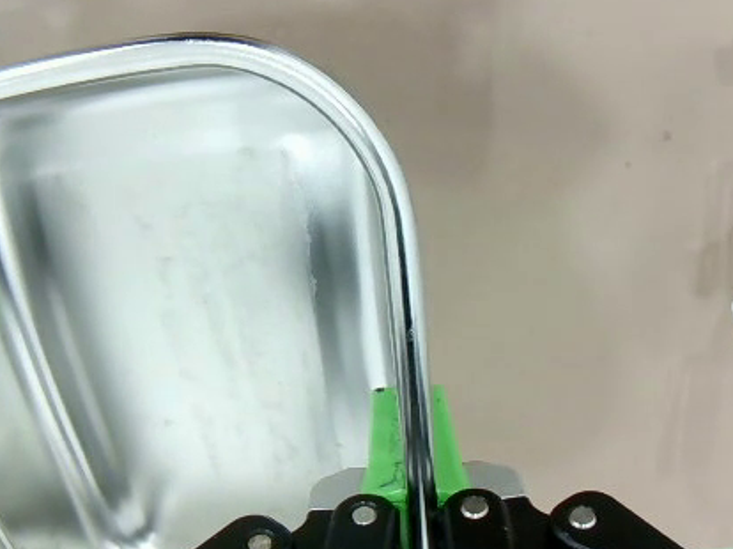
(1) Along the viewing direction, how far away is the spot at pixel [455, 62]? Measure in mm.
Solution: approximately 314 mm
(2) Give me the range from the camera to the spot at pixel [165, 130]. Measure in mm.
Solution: approximately 225 mm
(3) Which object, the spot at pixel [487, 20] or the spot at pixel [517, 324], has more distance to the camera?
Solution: the spot at pixel [517, 324]
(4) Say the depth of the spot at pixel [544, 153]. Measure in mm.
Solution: approximately 324 mm
